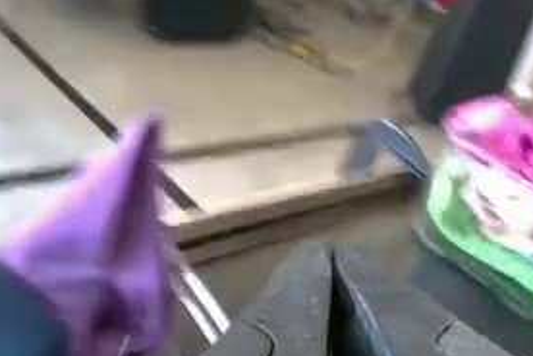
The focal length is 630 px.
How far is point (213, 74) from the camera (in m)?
3.38
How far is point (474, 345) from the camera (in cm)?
6.8
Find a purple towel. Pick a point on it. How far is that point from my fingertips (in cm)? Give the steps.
Where the fingertips would meet: pixel (335, 272), depth ≈ 11.0 cm
Purple towel: pixel (89, 250), depth ≈ 26.4 cm
Forward = object depth − fingertip depth = 26.4 − 11.0 = 15.4 cm
Right of the fingertips ≈ -8.9 cm
Down from the fingertips ≈ 1.8 cm
Distance = √(forward² + right² + down²) = √(15.4² + (-8.9)² + 1.8²) = 17.9 cm
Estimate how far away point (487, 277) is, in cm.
55.2
